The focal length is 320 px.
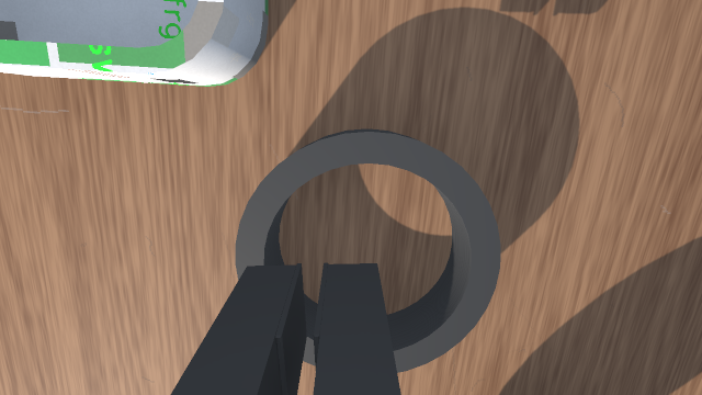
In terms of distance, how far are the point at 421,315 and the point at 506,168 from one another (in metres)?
0.07

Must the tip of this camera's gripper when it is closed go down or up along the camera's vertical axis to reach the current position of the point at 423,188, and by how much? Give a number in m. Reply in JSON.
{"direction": "up", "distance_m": 0.032}

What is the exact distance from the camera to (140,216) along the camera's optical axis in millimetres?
140

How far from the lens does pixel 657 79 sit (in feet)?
0.40

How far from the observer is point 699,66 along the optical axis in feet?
0.40

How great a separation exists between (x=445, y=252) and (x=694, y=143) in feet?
0.35

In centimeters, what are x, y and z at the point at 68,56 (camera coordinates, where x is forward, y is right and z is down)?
(8.6, -7.6, -3.8)

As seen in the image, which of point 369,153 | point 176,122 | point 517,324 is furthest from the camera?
point 517,324

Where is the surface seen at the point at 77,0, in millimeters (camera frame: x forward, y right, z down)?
(116, -99, -71)

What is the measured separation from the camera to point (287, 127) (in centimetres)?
12.9

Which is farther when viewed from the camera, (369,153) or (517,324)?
(517,324)

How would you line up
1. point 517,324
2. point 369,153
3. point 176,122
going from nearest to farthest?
point 369,153 → point 176,122 → point 517,324

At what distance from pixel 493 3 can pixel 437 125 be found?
0.05m

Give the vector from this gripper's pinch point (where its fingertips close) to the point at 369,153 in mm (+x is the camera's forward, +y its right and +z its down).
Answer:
(19, 16, -43)

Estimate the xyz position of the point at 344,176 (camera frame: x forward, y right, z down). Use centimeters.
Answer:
(13.4, -0.3, -0.9)

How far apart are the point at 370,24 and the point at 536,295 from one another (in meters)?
0.14

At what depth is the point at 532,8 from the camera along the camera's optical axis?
0.12m

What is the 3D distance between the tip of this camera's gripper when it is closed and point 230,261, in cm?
7.2

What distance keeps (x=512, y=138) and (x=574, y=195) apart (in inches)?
1.45

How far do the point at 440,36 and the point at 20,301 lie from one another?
0.725ft

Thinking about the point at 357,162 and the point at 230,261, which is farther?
the point at 230,261

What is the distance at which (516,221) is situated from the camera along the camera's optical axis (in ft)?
0.45

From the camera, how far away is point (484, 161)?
0.431 ft

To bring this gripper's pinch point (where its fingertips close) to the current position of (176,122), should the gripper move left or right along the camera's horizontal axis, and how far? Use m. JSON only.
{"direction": "left", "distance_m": 0.061}

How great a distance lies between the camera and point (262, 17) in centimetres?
11.3

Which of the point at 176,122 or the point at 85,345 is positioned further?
the point at 85,345

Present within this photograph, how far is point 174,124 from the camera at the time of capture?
0.13 meters
